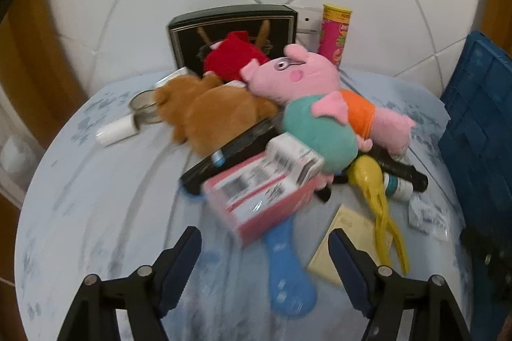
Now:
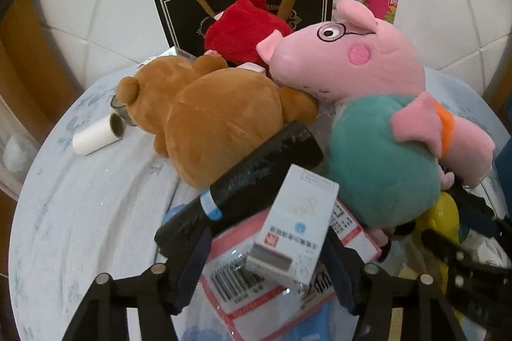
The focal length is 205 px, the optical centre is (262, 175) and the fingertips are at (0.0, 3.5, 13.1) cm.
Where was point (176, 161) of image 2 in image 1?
[194, 139]
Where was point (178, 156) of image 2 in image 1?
[196, 135]
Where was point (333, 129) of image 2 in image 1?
[283, 117]
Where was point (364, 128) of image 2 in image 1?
[298, 113]
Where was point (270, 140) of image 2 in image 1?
[251, 128]
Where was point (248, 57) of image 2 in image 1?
[235, 76]
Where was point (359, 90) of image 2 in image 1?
[297, 95]
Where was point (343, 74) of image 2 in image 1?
[288, 87]
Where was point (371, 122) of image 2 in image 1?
[301, 109]
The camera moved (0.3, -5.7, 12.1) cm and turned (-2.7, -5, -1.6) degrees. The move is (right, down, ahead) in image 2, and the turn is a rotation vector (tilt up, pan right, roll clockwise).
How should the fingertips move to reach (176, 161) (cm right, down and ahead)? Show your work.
Match in image 1: (194, 139)
Lens distortion: small
With the camera's turn undone = (194, 139) rotated by (2.7, 5, 1.6) degrees = (214, 128)
Disparity in x = 214 − 176 = 38 px
Pixels from centre = 214 − 262 = -48 px
Depth = (focal length × move right − pixels from centre × move ahead) ÷ disparity = (205 × 0.3 − (-48) × 12.1) ÷ 38 = (61.5 − (-580.8)) ÷ 38 = 642.3 ÷ 38 = 16.9 cm
Right of the camera ≈ -7.6 cm
Down from the camera ≈ -1.3 cm
From the fingertips = (right, down, depth) − fingertips = (-7.6, -1.3, 16.9) − (0.0, 3.5, 13.1) = (-7.6, -4.8, 3.8) cm
Between the fingers? no
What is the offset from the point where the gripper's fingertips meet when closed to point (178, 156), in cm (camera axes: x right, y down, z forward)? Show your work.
Match in image 1: (196, 135)
Lens distortion: small
With the camera's turn undone = (196, 135) rotated by (2.7, 5, 1.6) degrees = (216, 124)
Disparity in x = 216 − 178 = 38 px
Pixels from centre = 216 − 262 = -46 px
Depth = (focal length × move right − pixels from centre × move ahead) ÷ disparity = (205 × 0.3 − (-46) × 12.1) ÷ 38 = (61.5 − (-556.6)) ÷ 38 = 618.1 ÷ 38 = 16.3 cm
Right of the camera ≈ -7.1 cm
Down from the camera ≈ -1.6 cm
From the fingertips = (right, down, depth) − fingertips = (-7.1, -1.6, 16.3) − (0.0, 3.5, 13.1) = (-7.1, -5.1, 3.2) cm
Between the fingers? no
